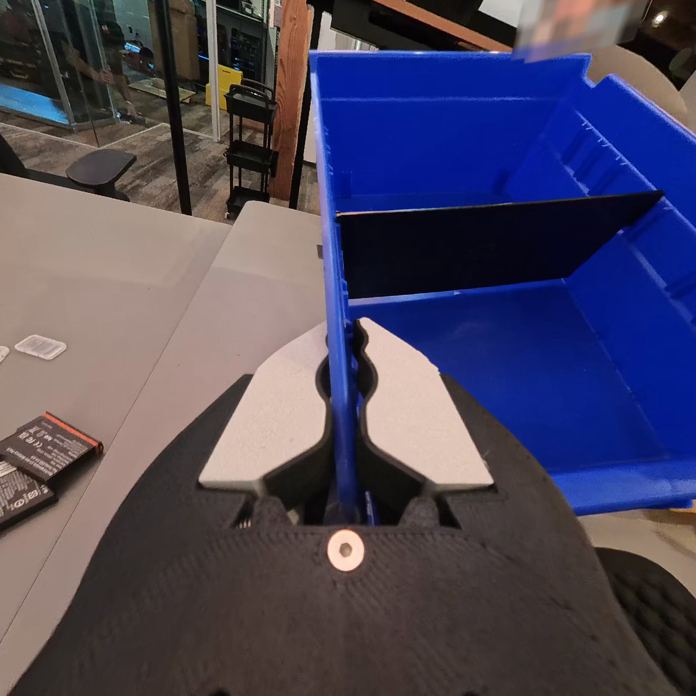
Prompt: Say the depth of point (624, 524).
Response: 26.5 cm

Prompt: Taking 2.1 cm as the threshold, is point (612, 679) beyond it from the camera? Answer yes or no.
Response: yes

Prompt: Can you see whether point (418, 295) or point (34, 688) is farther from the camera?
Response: point (418, 295)

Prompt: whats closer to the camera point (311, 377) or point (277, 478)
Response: point (277, 478)

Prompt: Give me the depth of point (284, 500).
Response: 6.7 cm

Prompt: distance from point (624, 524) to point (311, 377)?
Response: 34.8 cm

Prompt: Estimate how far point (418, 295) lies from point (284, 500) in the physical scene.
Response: 18.8 cm

